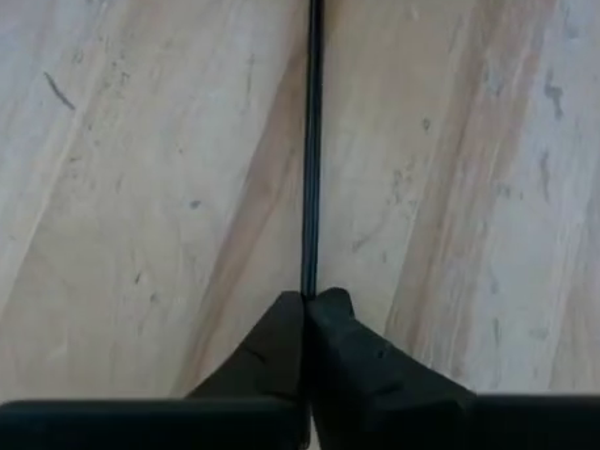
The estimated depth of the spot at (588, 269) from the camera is 101 millimetres.
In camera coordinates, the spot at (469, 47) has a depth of 100 millimetres.
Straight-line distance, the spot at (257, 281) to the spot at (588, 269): 75 millimetres.
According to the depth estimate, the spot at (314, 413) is 91 millimetres from the camera.
